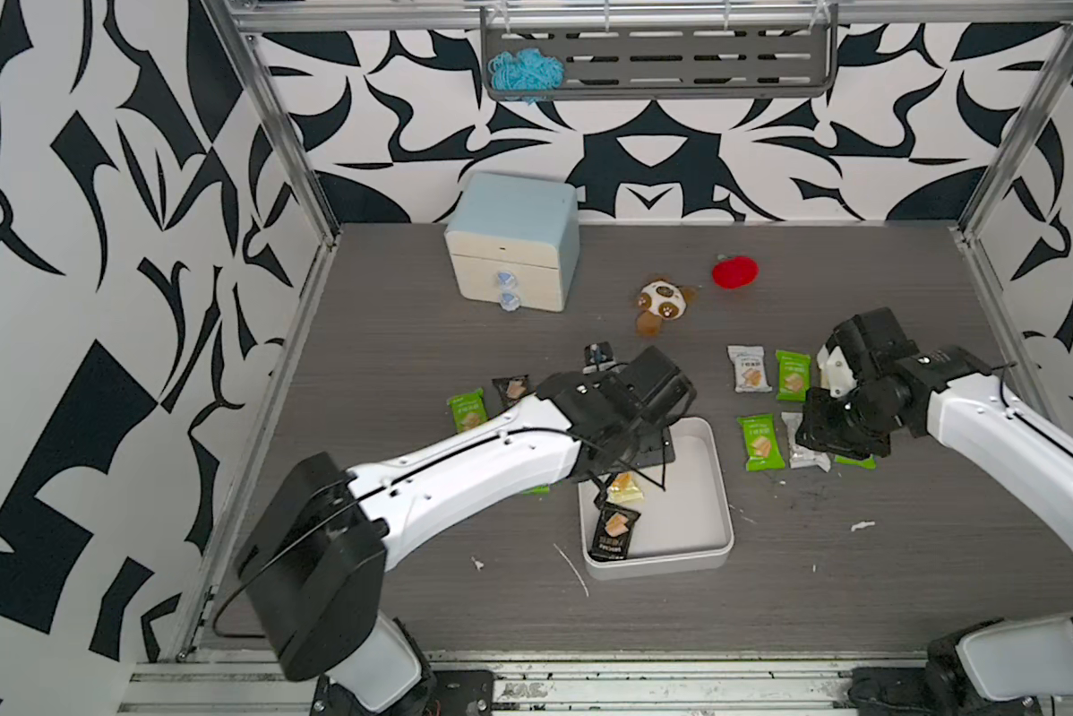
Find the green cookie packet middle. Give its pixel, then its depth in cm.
(759, 431), 95.5 cm
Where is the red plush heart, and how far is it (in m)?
(738, 272), 1.140 m
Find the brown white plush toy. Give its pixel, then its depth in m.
(661, 299), 1.082 m
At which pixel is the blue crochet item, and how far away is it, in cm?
(529, 73), 92.5 cm
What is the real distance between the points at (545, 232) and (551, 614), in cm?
51.0
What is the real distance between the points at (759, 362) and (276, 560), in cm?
72.9
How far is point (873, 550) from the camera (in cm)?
87.2
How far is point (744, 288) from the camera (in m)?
1.13
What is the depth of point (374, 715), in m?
0.63
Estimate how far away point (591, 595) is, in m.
0.83
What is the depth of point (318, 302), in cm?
113.5
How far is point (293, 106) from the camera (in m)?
1.07
